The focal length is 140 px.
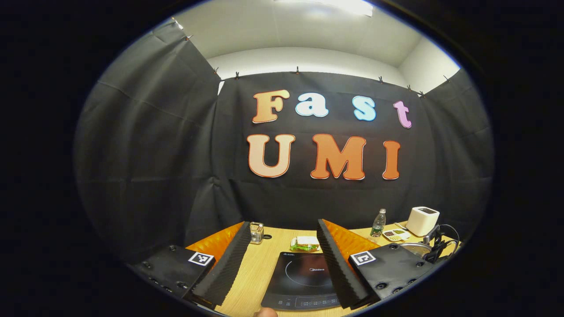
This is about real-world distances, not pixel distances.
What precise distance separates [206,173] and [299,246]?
2.452 ft

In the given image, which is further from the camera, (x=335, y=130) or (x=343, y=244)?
(x=335, y=130)

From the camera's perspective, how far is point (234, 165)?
940 millimetres

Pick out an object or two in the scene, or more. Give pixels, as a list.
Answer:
- cooktop (304, 277)

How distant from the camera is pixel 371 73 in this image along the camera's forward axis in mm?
916

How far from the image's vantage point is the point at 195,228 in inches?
25.46

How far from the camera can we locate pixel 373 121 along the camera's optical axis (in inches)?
32.20

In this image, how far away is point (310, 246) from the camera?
49.4 cm

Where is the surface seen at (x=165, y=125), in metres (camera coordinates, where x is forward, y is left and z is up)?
(0.511, 0.589, 0.206)

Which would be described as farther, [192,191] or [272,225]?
[272,225]

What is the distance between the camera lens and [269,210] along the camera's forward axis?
86.4 centimetres

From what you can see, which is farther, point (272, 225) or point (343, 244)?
point (272, 225)

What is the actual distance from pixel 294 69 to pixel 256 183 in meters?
1.123

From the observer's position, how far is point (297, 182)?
2.791 ft

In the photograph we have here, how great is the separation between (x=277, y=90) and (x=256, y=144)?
513 millimetres

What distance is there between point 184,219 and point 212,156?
1.717ft

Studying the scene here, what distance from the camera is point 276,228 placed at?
766 millimetres

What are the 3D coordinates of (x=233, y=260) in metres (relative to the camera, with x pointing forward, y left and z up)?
(0.076, 0.035, -0.085)
